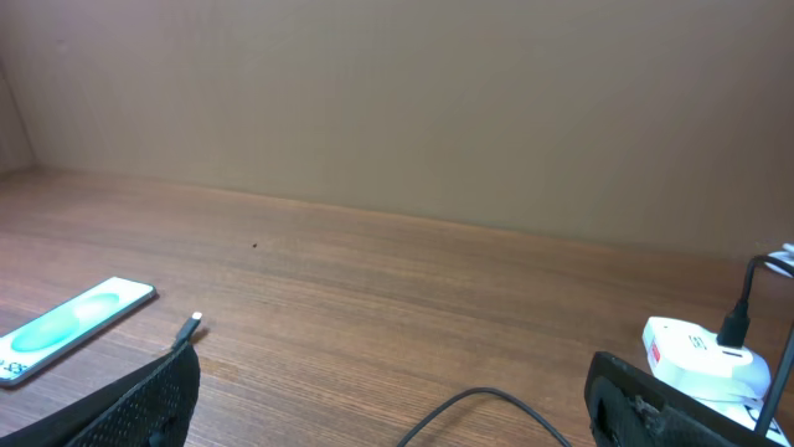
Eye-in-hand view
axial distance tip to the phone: 0.210 m
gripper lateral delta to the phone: left 0.319 m
